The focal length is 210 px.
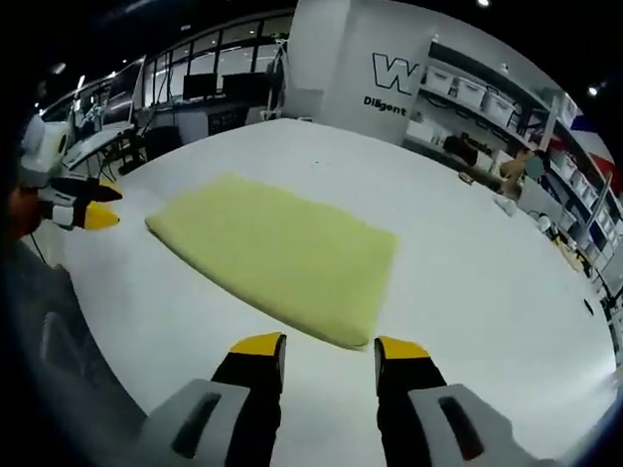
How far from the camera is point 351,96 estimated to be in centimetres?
218.5

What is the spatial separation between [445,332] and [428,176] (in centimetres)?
60.1

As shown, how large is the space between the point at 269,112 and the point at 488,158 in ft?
8.049

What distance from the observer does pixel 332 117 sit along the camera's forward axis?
2417mm

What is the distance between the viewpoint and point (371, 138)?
0.934 m

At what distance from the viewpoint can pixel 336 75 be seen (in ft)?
6.468

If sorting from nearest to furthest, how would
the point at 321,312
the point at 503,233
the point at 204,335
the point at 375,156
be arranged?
the point at 204,335, the point at 321,312, the point at 503,233, the point at 375,156

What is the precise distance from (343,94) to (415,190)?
2.349 meters

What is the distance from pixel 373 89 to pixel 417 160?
6.319 feet

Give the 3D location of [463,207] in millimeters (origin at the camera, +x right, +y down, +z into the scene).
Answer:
(444, -83, 496)

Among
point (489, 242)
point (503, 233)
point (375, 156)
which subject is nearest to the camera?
point (489, 242)

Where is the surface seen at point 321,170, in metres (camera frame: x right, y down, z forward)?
(0.023, -0.155, 0.500)

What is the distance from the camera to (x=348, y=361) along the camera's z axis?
0.168m

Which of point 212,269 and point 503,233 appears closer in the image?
point 212,269

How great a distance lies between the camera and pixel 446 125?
188.5cm

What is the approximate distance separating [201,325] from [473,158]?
2.271 meters

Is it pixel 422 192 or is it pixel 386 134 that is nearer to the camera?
pixel 422 192

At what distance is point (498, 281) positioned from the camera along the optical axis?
0.270 m

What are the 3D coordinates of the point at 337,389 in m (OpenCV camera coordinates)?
(0.021, 0.135, 0.145)

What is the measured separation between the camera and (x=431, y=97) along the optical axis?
178.2 cm

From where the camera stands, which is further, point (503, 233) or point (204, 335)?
point (503, 233)

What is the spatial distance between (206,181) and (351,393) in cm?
44.3

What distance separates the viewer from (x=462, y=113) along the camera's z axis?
1.708 meters
